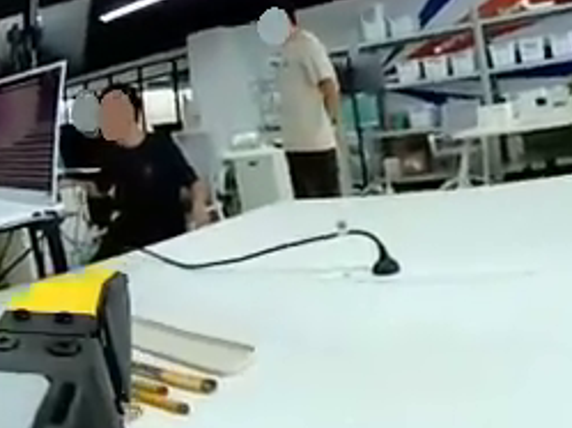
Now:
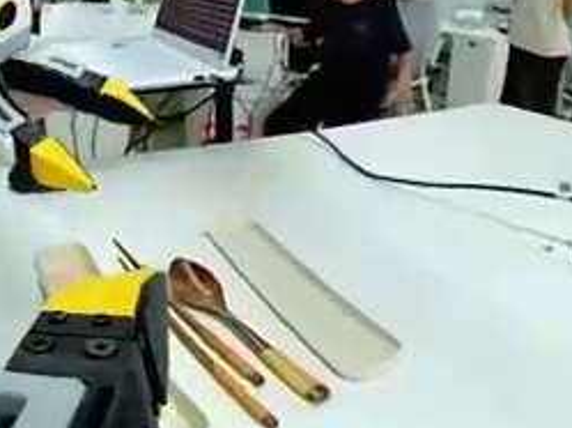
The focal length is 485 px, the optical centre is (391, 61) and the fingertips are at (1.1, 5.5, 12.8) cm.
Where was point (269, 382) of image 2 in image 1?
[170, 390]
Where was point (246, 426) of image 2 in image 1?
[166, 417]
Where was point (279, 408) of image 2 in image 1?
[184, 401]
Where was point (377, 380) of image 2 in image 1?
[246, 370]
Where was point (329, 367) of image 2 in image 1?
[209, 371]
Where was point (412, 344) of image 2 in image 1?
[261, 347]
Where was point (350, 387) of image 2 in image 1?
[228, 378]
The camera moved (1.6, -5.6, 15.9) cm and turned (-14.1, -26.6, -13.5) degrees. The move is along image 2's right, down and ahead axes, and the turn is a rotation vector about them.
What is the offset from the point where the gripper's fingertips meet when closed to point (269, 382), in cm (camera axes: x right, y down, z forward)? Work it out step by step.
In image 1: (170, 390)
Lens distortion: large, but it mostly cancels out here
Corrected for the turn = (170, 390) rotated by (14.1, 26.6, 13.5) degrees = (375, 191)
Disparity in y = 191 - 382 = -191 px
Pixels from centre = 191 - 61 = 130 px
Depth = (focal length * move down - pixels from centre * move ahead) / disparity = (485 * (-5.6) - 130 * 15.9) / (-191) = (-2716 - 2067) / (-191) = -4783 / (-191) = 25.0 cm
Right of the camera ~ -7.7 cm
Down from the camera ~ 20.1 cm
From the fingertips = (right, down, depth) - fingertips = (-7.7, 20.1, 25.0) - (1.1, 5.5, 12.8) = (-8.8, 14.6, 12.2) cm
Would the fingertips close on that exact spot? no
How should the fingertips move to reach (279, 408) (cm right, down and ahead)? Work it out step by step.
In image 1: (184, 401)
Lens distortion: large, but it mostly cancels out here
Corrected for the turn = (184, 401) rotated by (14.1, 26.6, 13.5) degrees = (383, 203)
Disparity in y = 203 - 408 = -205 px
Pixels from centre = 203 - 61 = 142 px
Depth = (focal length * move down - pixels from centre * move ahead) / disparity = (485 * (-5.6) - 142 * 15.9) / (-205) = (-2716 - 2257.8) / (-205) = -4973.8 / (-205) = 24.3 cm
Right of the camera ~ -7.1 cm
Down from the camera ~ 21.8 cm
From the fingertips = (right, down, depth) - fingertips = (-7.1, 21.8, 24.3) - (1.1, 5.5, 12.8) = (-8.2, 16.3, 11.5) cm
Would the fingertips close on that exact spot? no
